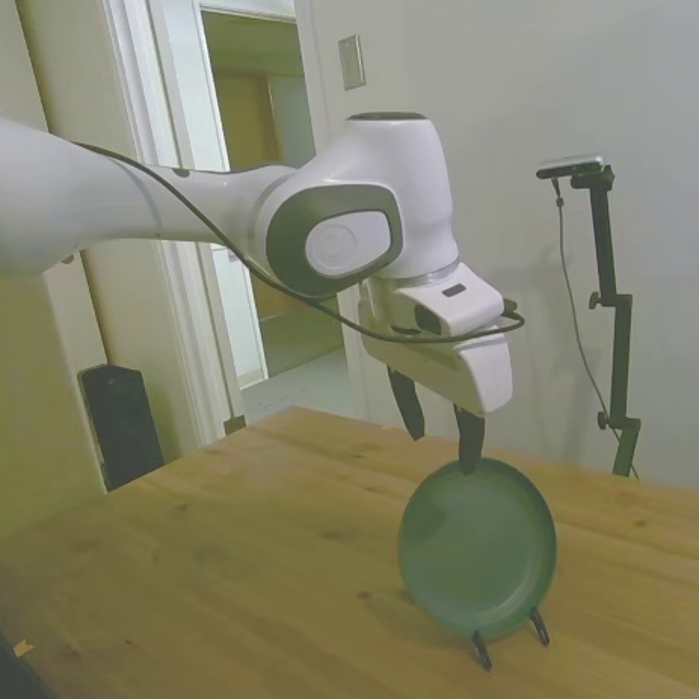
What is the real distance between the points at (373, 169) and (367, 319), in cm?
19.9
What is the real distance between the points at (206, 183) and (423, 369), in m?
0.26
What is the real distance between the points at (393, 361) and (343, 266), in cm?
18.3
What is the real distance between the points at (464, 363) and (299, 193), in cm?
18.9
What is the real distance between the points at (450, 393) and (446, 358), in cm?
3.4
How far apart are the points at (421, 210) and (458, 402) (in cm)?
18.2
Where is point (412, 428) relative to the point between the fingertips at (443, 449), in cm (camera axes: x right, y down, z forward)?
-3.1, -1.9, 2.2
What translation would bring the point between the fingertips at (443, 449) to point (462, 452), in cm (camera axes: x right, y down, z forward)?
1.3, -0.7, -5.5
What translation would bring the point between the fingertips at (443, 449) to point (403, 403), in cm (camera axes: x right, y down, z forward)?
-4.2, -4.7, 1.1
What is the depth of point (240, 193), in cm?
51.7
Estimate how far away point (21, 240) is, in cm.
36.0
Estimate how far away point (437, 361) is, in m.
0.54
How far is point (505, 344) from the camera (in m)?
0.50
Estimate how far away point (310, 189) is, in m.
0.44
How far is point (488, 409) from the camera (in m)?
0.51
